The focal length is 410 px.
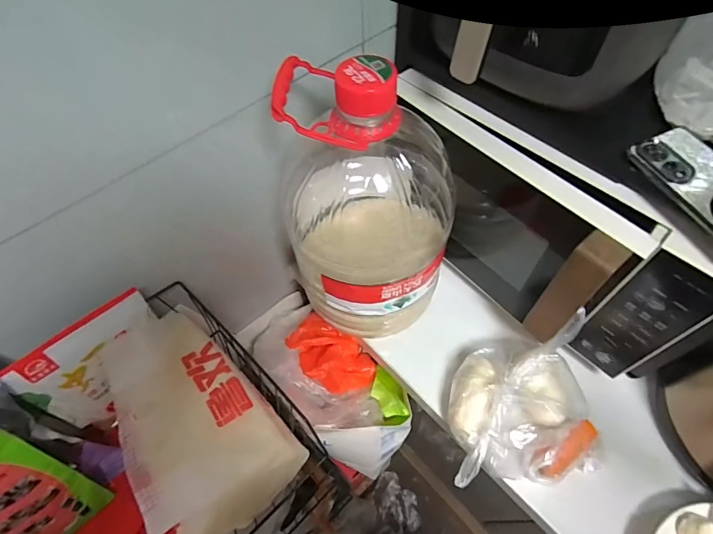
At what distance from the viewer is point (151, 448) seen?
1.580 ft

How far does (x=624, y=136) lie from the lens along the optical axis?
20.25 inches

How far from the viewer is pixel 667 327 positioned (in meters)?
0.477

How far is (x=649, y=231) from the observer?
436 mm

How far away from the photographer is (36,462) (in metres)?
0.482

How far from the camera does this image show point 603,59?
18.48 inches

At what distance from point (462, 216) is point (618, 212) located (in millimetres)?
269

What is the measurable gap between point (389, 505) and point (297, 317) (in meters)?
0.739

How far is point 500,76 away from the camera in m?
0.537

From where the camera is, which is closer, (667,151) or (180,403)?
(667,151)

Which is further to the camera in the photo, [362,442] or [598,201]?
[362,442]

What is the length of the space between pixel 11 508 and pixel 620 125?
873mm

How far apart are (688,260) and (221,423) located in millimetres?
551

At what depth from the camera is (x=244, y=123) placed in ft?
1.711

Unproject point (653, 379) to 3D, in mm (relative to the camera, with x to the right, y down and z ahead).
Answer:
(452, 171, 618)

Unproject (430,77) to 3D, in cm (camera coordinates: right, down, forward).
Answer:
(10.9, -27.9, 59.6)

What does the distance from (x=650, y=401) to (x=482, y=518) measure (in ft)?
2.543

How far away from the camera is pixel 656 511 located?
0.537 metres

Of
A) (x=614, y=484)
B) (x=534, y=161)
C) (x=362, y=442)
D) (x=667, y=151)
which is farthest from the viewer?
(x=362, y=442)

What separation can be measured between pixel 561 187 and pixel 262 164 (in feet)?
1.290

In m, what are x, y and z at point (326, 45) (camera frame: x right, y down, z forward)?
(-0.047, -0.344, 0.631)

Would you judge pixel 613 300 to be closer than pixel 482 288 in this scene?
Yes

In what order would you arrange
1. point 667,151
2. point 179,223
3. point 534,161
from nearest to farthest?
point 667,151, point 534,161, point 179,223
